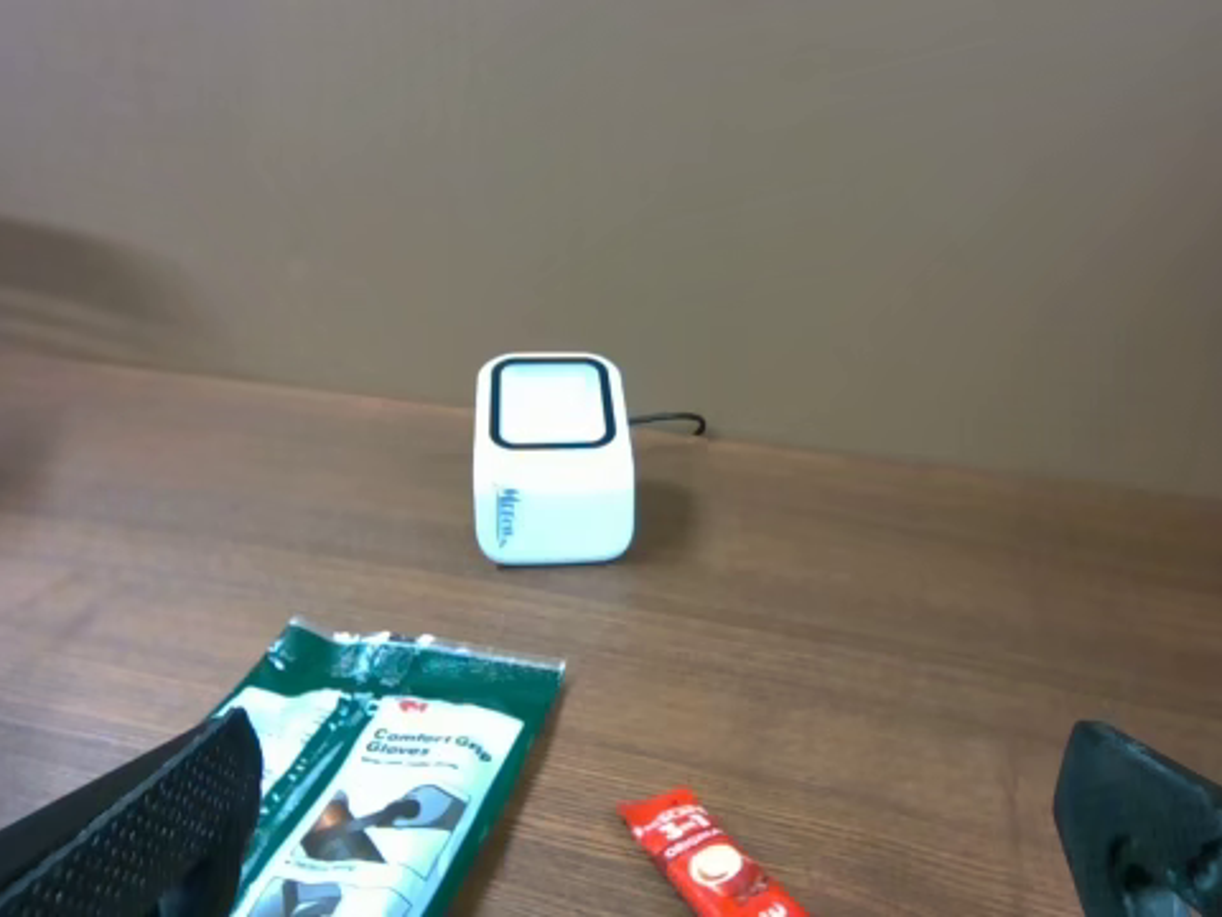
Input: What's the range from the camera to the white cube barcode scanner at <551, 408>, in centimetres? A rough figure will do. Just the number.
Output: 48
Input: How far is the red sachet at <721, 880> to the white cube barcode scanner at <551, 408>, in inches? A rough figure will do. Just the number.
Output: 11
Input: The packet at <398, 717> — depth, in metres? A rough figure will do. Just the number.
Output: 0.34
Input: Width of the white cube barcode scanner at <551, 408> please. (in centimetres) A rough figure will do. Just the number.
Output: 9
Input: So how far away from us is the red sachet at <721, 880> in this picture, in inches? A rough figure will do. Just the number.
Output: 11
